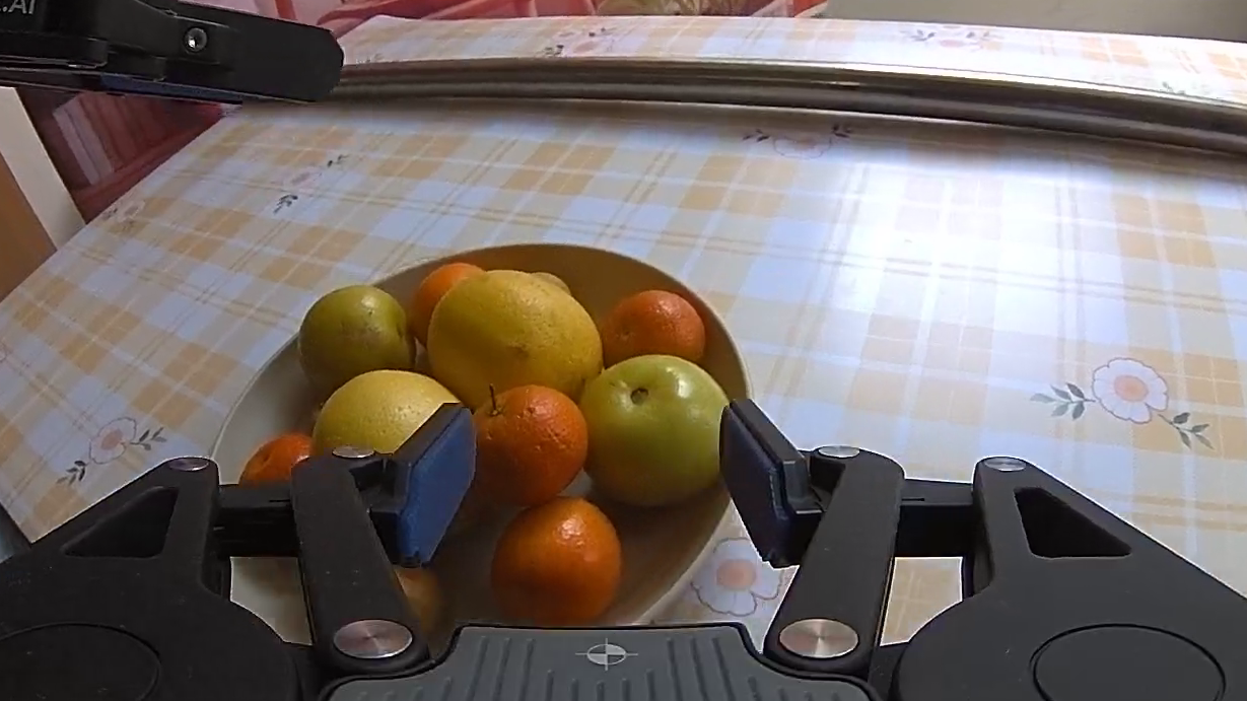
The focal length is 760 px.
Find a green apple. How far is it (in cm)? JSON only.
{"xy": [651, 411], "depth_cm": 21.2}
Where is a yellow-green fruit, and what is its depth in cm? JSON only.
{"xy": [505, 329], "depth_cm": 24.0}
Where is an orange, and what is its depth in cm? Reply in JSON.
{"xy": [556, 562], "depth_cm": 19.0}
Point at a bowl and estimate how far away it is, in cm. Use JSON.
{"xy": [663, 544], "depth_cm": 21.5}
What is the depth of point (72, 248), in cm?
49.2
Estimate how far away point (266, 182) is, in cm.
49.7
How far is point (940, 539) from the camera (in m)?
0.085
